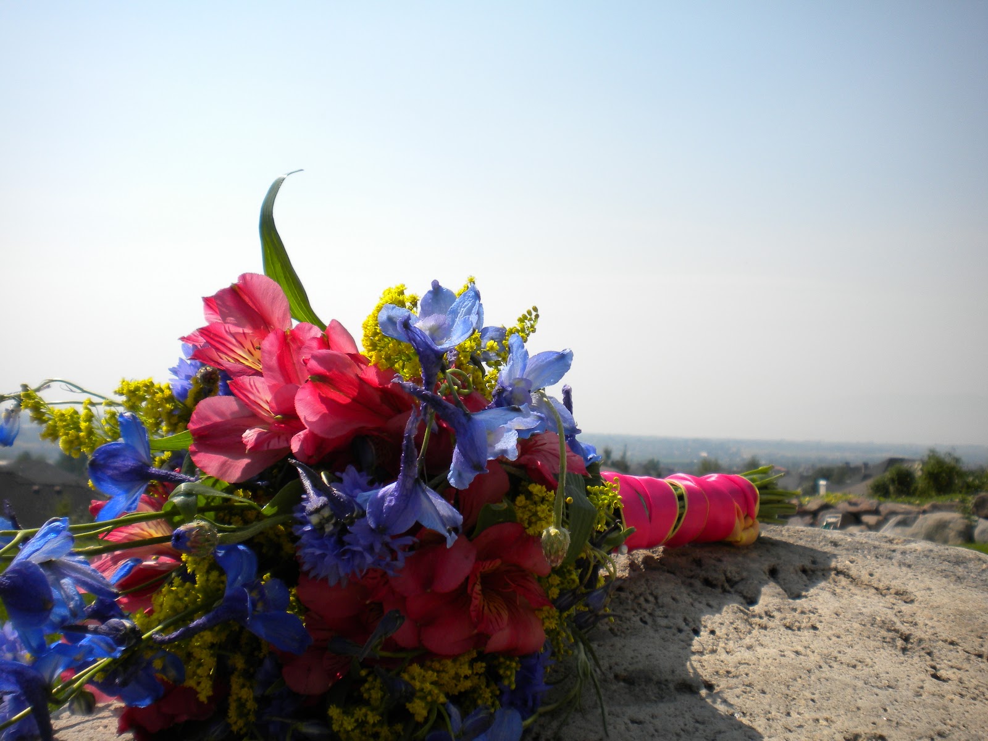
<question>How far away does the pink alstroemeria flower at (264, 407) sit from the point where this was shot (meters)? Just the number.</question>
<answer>0.319</answer>
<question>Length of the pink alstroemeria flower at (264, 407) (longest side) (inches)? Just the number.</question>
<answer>2.9</answer>
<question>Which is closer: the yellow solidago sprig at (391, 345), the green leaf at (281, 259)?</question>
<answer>yellow solidago sprig</answer>
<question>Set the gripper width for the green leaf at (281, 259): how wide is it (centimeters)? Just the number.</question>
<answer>1.1</answer>
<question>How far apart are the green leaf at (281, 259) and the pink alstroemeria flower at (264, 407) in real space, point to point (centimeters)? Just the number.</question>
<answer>9.0</answer>
